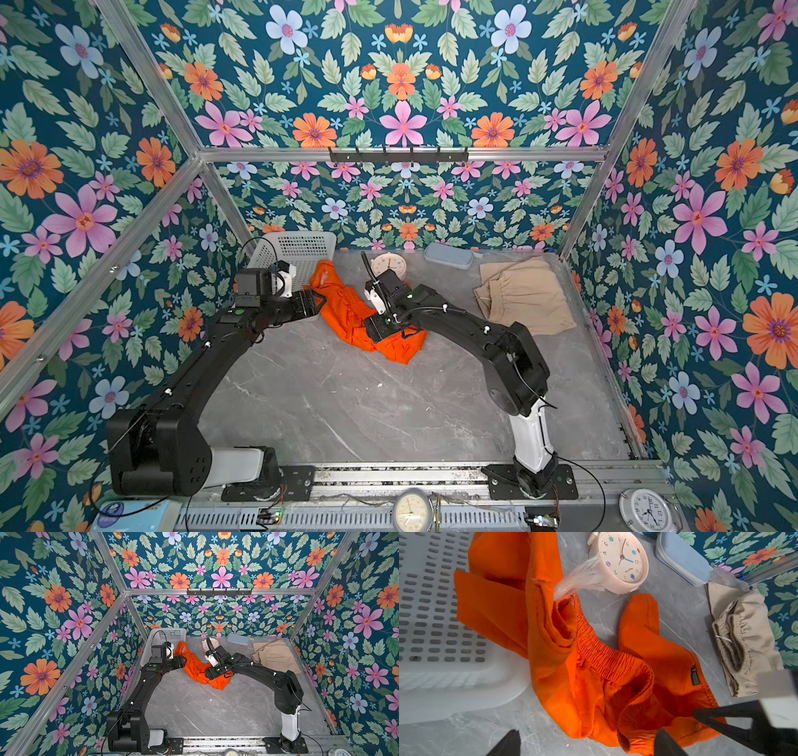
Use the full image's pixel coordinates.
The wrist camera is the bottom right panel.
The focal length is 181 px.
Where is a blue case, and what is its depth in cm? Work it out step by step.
Pixel: (681, 556)
Edges: (657, 536), (706, 581)
Size in pixels = sqrt((706 - 657)^2 + (581 - 536)^2) = 67 px
Actual size: about 18.0 cm
Distance from the camera = focal length * actual size / size in pixels = 181 * 18.0 / 67 = 48.6 cm
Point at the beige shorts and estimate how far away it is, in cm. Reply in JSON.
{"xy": [744, 638], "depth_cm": 49.3}
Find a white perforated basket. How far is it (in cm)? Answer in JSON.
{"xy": [410, 584], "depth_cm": 21.8}
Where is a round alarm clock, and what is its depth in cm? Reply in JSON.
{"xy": [620, 559], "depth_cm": 36.3}
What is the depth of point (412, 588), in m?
0.219
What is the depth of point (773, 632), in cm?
66.9
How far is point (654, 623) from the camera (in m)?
0.369
